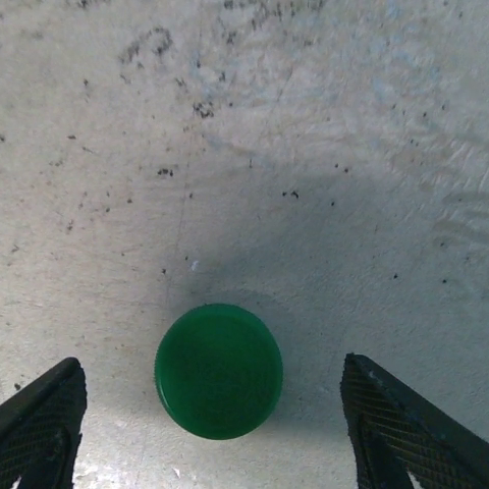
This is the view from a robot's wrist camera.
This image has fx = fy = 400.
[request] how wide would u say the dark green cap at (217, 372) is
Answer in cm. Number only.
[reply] 3.8
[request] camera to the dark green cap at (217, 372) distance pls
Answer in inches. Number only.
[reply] 4.6
